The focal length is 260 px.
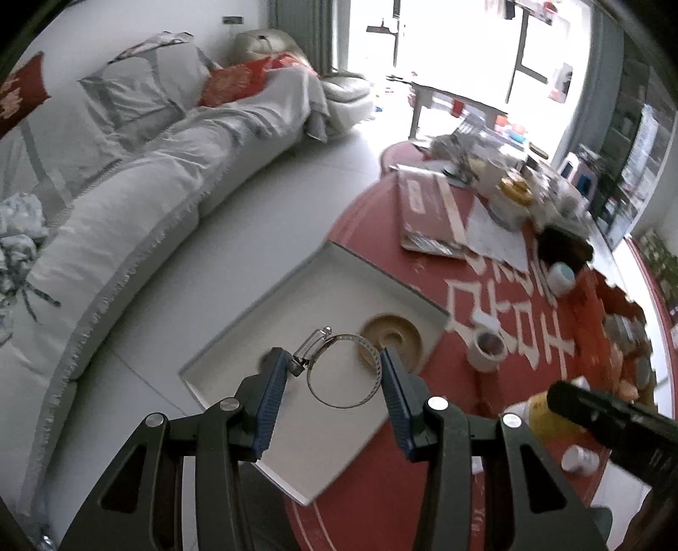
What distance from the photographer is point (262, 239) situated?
1072 millimetres

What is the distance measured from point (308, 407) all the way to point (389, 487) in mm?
132

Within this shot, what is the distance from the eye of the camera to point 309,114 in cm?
127.0

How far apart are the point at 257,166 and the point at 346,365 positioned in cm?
113.9

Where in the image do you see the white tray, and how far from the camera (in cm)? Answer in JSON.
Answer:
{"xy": [271, 314], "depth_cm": 34.2}

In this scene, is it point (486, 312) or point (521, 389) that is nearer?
point (521, 389)

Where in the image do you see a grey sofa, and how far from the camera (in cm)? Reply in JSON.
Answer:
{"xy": [127, 191], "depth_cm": 55.7}

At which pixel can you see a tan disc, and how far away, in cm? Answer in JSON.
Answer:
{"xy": [392, 337], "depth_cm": 31.3}

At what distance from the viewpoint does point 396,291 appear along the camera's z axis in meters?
0.355

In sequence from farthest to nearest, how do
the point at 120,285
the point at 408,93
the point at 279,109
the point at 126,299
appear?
the point at 408,93, the point at 279,109, the point at 126,299, the point at 120,285

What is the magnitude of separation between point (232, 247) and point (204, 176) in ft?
1.120

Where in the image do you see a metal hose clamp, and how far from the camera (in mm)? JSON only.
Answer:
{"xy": [339, 369], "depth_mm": 300}

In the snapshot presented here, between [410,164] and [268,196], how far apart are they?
75.8 centimetres

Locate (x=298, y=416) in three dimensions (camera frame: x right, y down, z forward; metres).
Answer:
(-0.038, 0.141, 0.265)

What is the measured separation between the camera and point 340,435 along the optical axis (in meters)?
0.254

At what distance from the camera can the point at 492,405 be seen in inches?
10.58

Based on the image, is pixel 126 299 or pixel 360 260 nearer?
pixel 360 260

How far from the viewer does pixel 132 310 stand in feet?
2.685

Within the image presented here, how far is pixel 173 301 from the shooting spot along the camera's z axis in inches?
33.88

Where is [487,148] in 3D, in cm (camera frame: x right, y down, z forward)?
(44.4, -40.5, 57.1)

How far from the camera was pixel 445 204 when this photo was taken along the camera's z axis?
48.3 cm
